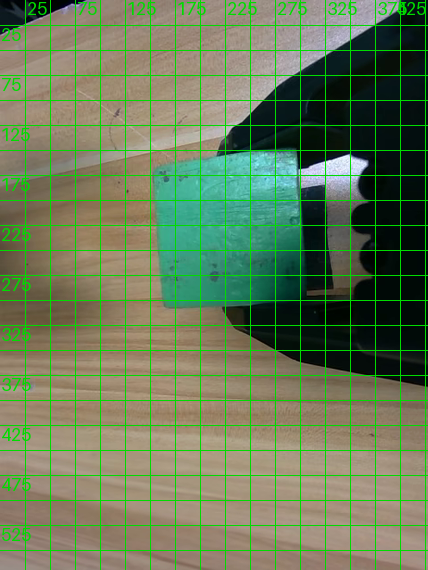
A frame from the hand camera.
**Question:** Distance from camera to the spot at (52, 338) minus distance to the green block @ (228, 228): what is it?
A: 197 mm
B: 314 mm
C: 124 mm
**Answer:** C

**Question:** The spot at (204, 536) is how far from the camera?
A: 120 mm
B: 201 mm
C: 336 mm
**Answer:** B

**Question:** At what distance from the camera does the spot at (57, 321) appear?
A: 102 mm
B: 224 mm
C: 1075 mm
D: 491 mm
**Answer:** B

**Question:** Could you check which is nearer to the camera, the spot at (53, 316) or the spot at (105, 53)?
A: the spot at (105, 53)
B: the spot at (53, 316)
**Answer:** A

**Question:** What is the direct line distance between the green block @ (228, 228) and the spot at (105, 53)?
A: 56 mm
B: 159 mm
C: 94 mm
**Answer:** B

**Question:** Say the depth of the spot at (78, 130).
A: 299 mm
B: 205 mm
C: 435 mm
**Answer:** B

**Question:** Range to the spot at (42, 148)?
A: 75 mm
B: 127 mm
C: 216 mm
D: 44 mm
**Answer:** C

